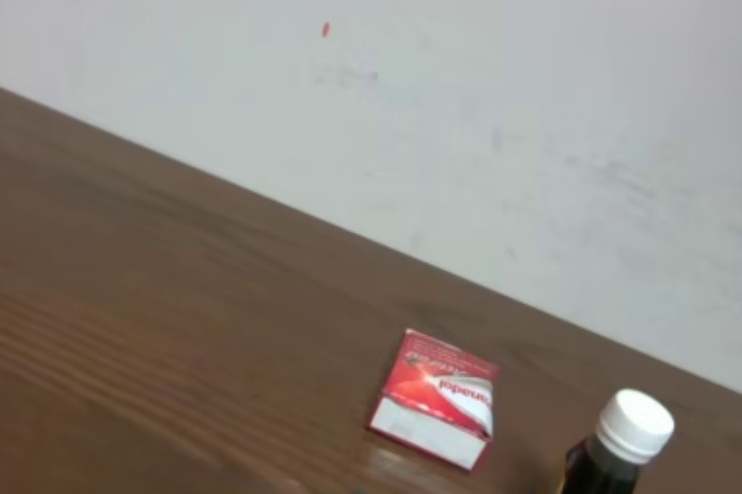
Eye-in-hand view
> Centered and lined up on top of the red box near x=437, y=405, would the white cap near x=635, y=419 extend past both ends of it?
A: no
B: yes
A
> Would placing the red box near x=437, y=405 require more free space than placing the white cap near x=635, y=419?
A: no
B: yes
B
